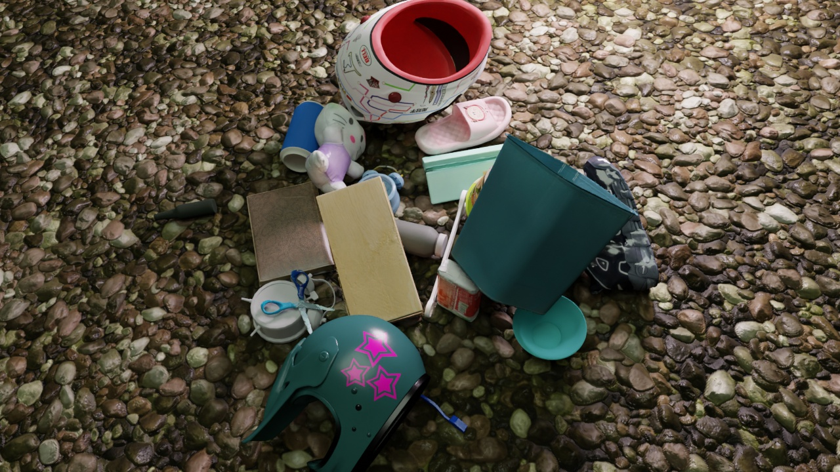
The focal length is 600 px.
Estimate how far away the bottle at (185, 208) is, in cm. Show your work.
Opposite edges: (153, 218), (216, 205)
Real span parallel to the image plane ≈ 13.1 cm
Span in the image = √((216 − 153)² + (218 − 205)²) = 64 px
Distance = focal length × real span ÷ span in the image = 600 × 13.1 ÷ 64 = 122.8 cm
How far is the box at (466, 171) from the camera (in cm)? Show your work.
Opposite edges: (422, 160), (502, 146)
Real span parallel to the image plane ≈ 16.6 cm
Span in the image = √((502 − 422)² + (160 − 146)²) = 81 px
Distance = focal length × real span ÷ span in the image = 600 × 16.6 ÷ 81 = 123.0 cm
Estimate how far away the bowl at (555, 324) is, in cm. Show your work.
Opposite edges: (512, 328), (587, 328)
Real span parallel to the image plane ≈ 12.6 cm
Span in the image = 587 − 512 = 75 px
Distance = focal length × real span ÷ span in the image = 600 × 12.6 ÷ 75 = 100.8 cm
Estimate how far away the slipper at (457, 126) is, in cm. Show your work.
Opposite edges: (414, 137), (511, 113)
Real span parallel to the image plane ≈ 21.3 cm
Span in the image = √((511 − 414)² + (137 − 113)²) = 100 px
Distance = focal length × real span ÷ span in the image = 600 × 21.3 ÷ 100 = 127.8 cm
